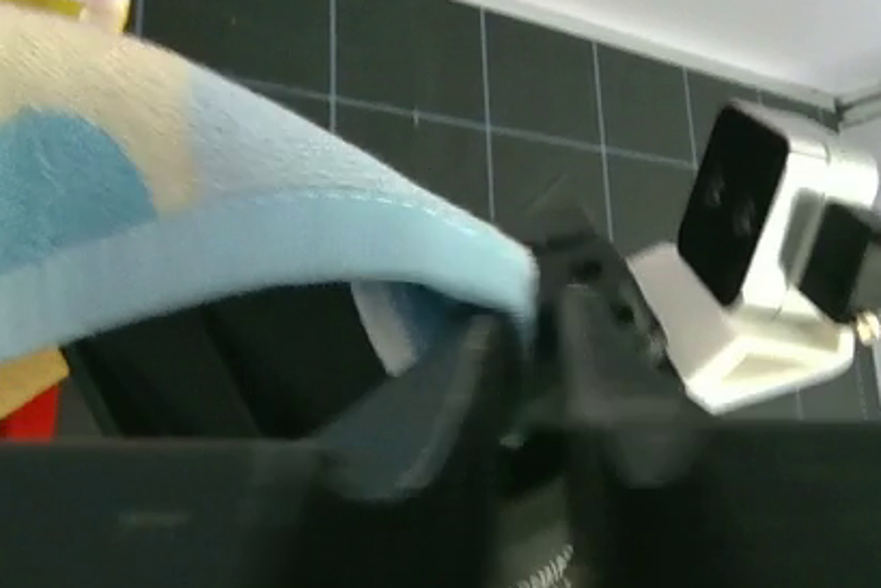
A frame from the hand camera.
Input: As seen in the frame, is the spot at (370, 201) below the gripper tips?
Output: No.
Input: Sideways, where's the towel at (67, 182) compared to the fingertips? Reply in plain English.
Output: From here, 6.9 cm left.
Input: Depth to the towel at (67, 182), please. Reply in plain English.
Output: Roughly 12.6 cm from the viewpoint.
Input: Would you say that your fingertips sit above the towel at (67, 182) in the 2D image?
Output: No.
